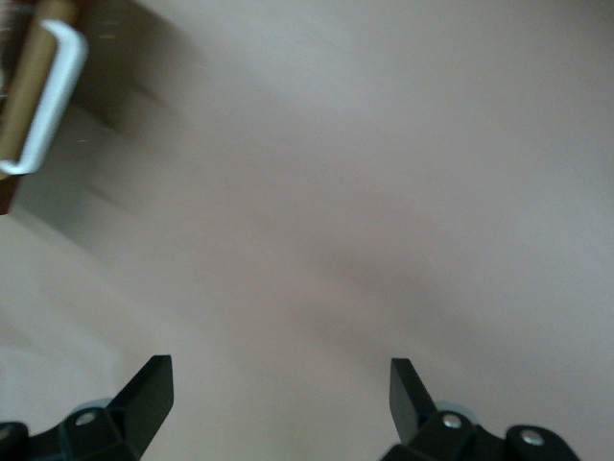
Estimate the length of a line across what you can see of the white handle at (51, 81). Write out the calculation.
Actual size: about 15.6 cm
Opposite edges: (24, 173), (68, 25)
Size in the image = sqrt((68 - 24)^2 + (173 - 25)^2) = 154 px
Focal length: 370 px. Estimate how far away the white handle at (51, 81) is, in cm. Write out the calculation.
Depth = focal length * actual size / size in the image = 370 * 15.6 / 154 = 37.5 cm
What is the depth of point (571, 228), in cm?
46.5
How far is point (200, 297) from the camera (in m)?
0.569
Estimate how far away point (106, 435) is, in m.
0.099
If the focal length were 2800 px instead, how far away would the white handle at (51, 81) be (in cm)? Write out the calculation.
Depth = focal length * actual size / size in the image = 2800 * 15.6 / 154 = 283.6 cm
